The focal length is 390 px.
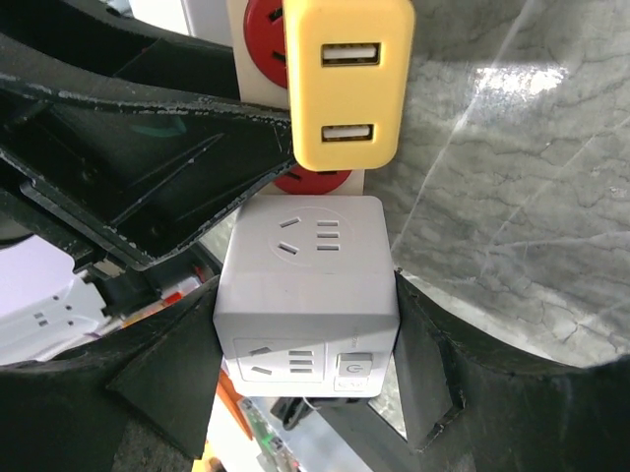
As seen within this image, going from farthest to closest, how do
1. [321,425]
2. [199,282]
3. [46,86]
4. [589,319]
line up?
[199,282] > [321,425] > [589,319] > [46,86]

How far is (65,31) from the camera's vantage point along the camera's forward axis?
0.137m

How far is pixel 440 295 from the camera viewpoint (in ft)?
0.605

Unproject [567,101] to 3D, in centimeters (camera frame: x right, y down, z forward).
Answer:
(6.7, -3.6, 10.4)

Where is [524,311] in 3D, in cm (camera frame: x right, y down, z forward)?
(7.8, 3.0, 14.9)

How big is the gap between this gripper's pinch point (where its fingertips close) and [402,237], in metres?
0.060

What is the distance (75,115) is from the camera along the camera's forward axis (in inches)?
4.56

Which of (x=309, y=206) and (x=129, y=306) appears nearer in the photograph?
(x=309, y=206)

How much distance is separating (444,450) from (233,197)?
0.348 feet

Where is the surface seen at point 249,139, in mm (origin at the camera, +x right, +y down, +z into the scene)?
(-25, -32, 132)

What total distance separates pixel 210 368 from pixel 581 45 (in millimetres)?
136

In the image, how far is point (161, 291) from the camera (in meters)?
0.540

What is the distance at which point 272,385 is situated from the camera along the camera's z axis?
0.473 ft

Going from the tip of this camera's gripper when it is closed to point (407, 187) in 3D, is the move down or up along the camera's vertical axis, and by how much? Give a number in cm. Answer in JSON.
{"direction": "up", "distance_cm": 3.9}

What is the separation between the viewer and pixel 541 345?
0.151m

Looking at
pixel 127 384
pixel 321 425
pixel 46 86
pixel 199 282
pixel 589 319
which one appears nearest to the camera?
pixel 127 384

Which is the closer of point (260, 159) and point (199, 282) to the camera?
point (260, 159)

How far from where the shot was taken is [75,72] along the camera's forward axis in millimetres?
110

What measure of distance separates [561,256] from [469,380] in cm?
8.5

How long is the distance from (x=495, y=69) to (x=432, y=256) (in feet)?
0.279

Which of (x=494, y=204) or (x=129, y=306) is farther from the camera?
(x=129, y=306)

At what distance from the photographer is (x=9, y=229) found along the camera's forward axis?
145mm

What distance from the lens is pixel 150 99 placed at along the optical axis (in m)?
0.115

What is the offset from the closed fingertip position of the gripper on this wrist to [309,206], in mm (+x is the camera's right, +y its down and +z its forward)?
(0, -30, 5)

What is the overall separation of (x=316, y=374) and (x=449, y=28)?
0.123 metres

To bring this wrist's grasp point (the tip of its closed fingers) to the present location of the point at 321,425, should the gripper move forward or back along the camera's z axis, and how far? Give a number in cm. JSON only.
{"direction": "forward", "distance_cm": 32.1}

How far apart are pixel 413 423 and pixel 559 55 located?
106 millimetres
